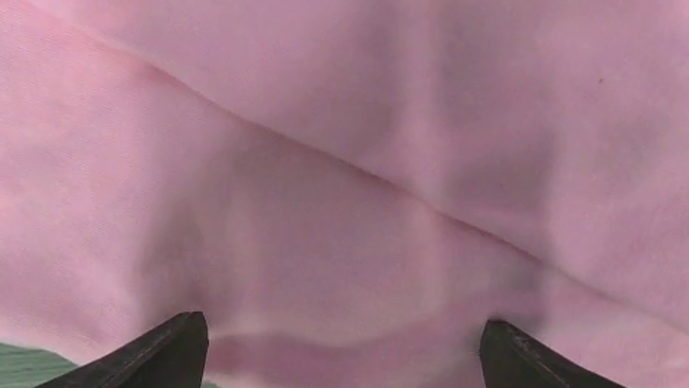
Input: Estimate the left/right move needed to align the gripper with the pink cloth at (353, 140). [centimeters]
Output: 0.3 to the right
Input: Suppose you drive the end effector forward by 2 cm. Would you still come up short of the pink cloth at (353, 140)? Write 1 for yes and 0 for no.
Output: 1
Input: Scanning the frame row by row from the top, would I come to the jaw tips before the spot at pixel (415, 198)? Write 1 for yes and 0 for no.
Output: 0
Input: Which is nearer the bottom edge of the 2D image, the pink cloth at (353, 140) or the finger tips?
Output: the finger tips
